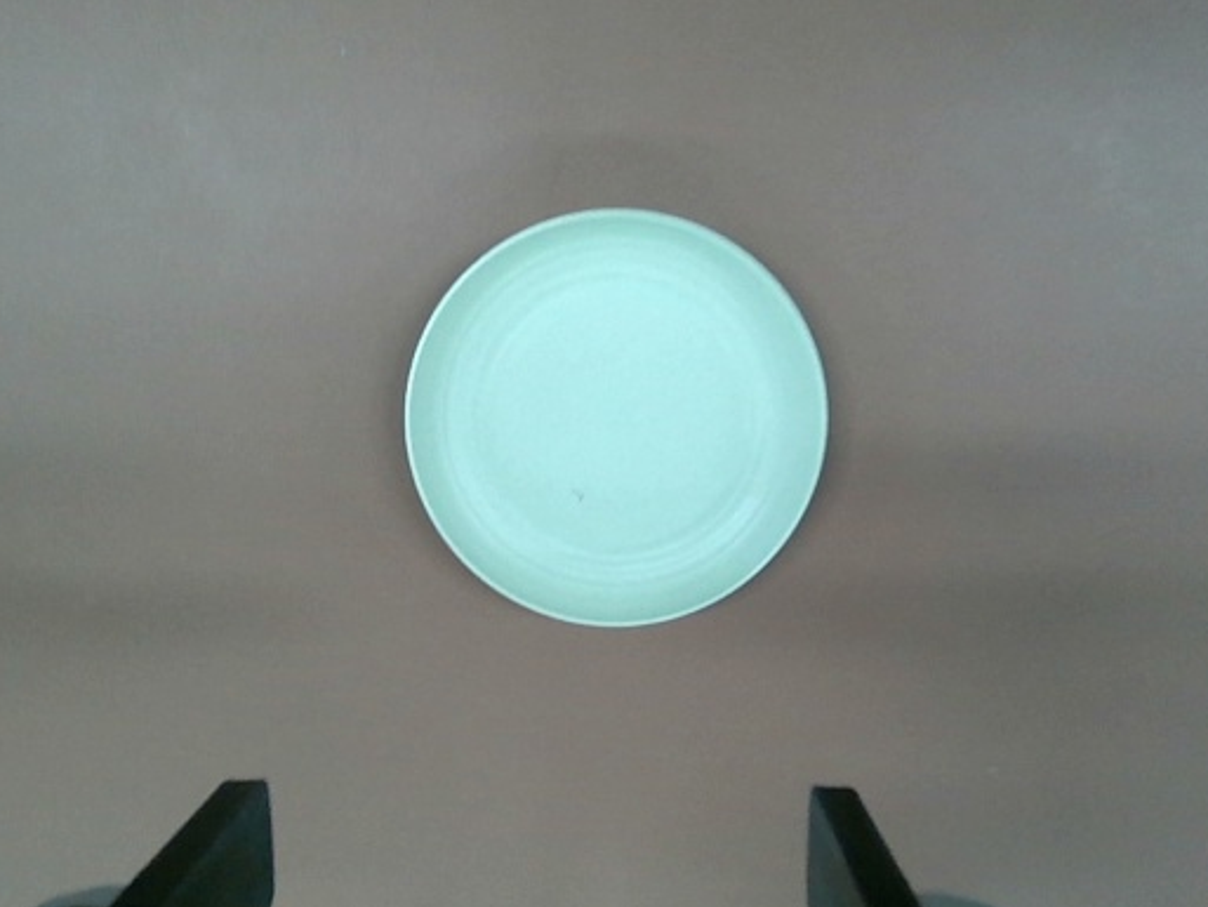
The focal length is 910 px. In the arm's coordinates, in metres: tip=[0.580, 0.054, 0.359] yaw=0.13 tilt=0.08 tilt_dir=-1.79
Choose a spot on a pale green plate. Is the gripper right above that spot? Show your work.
Pale green plate: at (618, 418)
Where the gripper would land: (601, 458)
Offset right in the picture ≈ 0.010 m
Offset up in the picture ≈ 0.022 m
Picture right, in the arm's axes = (cos(yaw), sin(yaw)) = (cos(0.13), sin(0.13)) = (0.992, 0.130)
Picture up, in the arm's axes = (-sin(yaw), cos(yaw)) = (-0.130, 0.992)
Move = offset right * picture right + offset up * picture up = 0.010 * (0.992, 0.130) + 0.022 * (-0.130, 0.992) = (0.007, 0.023) m
Goal = tip + move = (0.580, 0.054) + (0.007, 0.023) = (0.587, 0.077) m
Length of the move = sqrt(0.007^2 + 0.023^2) = 0.024 m
Lined up (within 0.02 m)? 0.024 >= 0.02, so no
